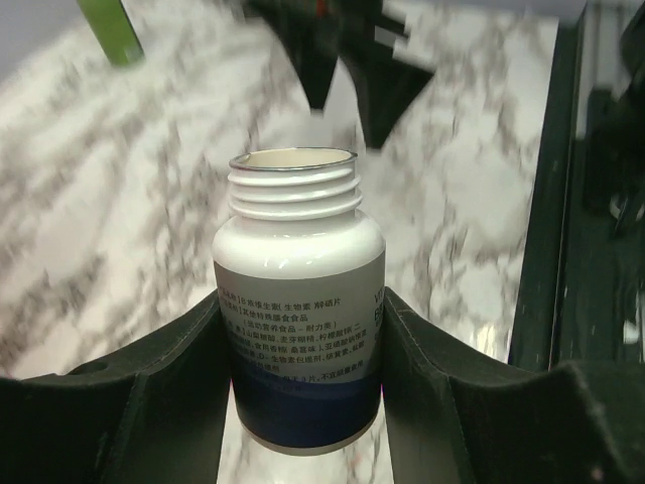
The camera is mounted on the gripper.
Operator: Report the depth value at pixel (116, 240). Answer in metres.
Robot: I'd say 0.386 metres.
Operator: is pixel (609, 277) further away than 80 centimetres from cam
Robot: No.
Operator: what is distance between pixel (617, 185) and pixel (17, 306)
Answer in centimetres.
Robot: 58.3 centimetres or so.
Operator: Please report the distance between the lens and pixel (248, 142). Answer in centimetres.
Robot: 45.0 centimetres from the camera.
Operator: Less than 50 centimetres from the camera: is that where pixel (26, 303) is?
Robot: Yes.
